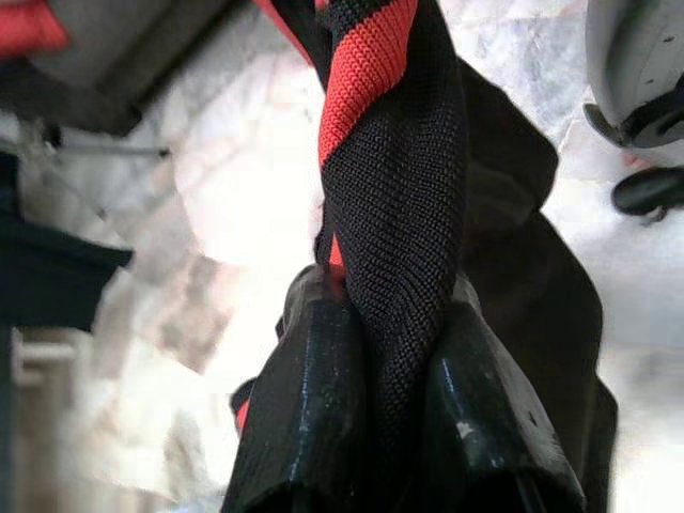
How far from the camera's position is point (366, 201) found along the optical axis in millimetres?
70

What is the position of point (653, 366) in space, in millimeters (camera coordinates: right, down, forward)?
(444, 159, 622)

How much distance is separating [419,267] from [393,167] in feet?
0.056

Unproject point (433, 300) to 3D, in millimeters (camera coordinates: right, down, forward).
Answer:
(13, 7, 64)

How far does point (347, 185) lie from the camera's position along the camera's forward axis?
73mm

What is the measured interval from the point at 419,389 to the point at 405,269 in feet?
0.058

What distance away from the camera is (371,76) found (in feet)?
0.229

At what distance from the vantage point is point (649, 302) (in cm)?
64.1

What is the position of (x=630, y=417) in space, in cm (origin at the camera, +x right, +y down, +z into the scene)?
(41.3, 23.5, 62.6)

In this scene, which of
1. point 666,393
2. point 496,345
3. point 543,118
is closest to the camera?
point 496,345

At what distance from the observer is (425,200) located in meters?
0.068

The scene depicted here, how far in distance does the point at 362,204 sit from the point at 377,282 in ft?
0.042

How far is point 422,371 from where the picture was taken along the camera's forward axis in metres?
0.062

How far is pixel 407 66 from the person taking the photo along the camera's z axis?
7.4 centimetres

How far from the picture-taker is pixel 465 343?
0.200 feet

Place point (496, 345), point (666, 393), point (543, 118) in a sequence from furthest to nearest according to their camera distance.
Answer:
point (543, 118)
point (666, 393)
point (496, 345)

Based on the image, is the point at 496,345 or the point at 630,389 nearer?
the point at 496,345

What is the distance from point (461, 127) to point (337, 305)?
0.036 metres

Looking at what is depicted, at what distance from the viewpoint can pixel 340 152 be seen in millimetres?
74

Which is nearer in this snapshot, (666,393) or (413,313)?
(413,313)

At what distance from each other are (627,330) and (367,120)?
0.725m

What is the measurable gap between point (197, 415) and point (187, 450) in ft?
0.312

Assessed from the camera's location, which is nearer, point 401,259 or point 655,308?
point 401,259
